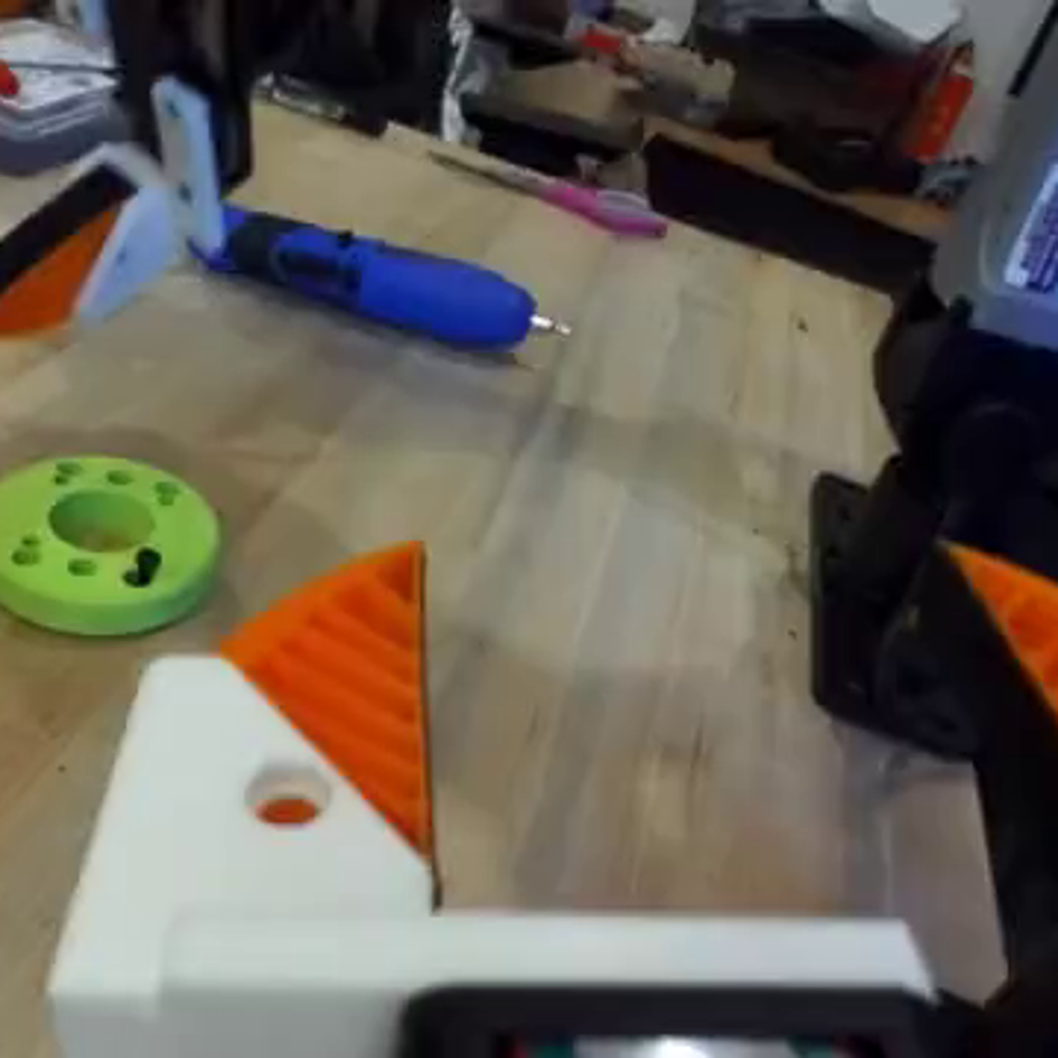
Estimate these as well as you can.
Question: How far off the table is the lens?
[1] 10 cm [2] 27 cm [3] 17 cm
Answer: 2

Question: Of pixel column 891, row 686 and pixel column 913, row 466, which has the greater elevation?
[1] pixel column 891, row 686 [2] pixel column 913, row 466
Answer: 2

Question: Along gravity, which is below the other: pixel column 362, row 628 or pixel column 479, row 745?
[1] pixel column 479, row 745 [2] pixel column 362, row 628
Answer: 1

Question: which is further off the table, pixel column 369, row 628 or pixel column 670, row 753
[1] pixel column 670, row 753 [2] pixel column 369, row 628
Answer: 2

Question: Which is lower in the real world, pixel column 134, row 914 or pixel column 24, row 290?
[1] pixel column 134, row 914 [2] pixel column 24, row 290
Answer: 2

